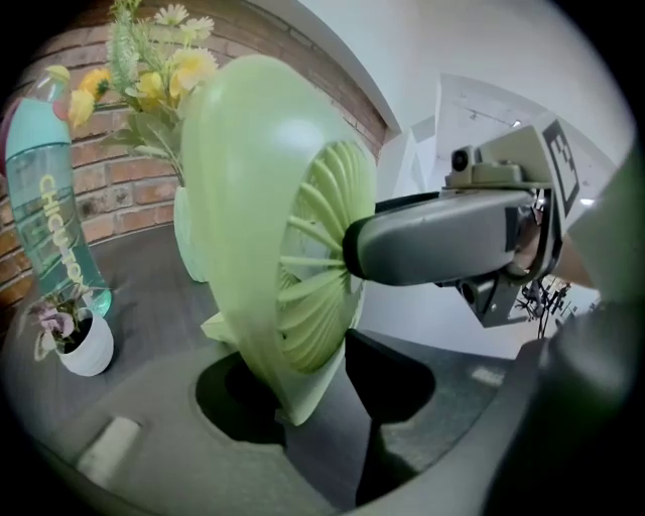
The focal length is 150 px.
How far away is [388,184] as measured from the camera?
1.107 m

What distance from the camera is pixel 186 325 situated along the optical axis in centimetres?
12.3

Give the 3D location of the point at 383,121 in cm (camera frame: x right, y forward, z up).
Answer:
(47.2, 86.1, 99.3)

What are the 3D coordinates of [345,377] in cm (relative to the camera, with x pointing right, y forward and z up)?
(2.4, 11.9, -11.5)

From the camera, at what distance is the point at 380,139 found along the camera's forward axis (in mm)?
957

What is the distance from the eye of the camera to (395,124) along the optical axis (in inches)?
31.71

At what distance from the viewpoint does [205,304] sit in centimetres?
15.3

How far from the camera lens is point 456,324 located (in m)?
0.204

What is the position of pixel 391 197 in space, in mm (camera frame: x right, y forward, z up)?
(583, 1126, 474)

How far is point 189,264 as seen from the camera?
0.162 meters

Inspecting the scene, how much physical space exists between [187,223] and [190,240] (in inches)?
0.83

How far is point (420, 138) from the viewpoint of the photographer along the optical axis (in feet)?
3.407

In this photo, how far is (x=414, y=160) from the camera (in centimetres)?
159.1
